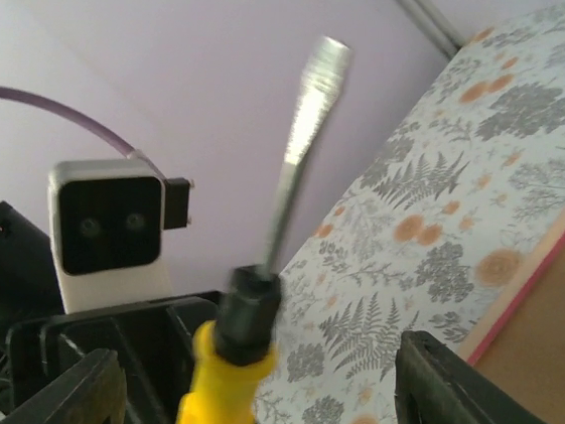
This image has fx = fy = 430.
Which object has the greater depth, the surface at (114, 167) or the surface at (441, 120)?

It would be the surface at (441, 120).

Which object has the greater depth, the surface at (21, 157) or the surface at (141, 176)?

It would be the surface at (21, 157).

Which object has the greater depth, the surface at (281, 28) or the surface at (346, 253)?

It would be the surface at (281, 28).

